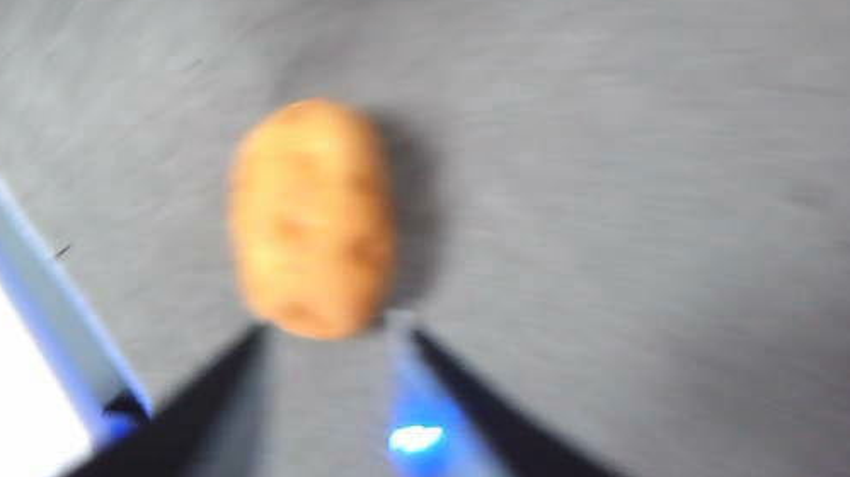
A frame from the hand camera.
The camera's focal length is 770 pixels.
> what depth is the potato at
[inches] Tell me briefly.
Somewhere near 11.2 inches.
> 6 inches: is the potato wider than that? Write 1 for yes and 0 for no.
0
> Need the potato's length. [inches] Tell me briefly.
Probably 3.6 inches.
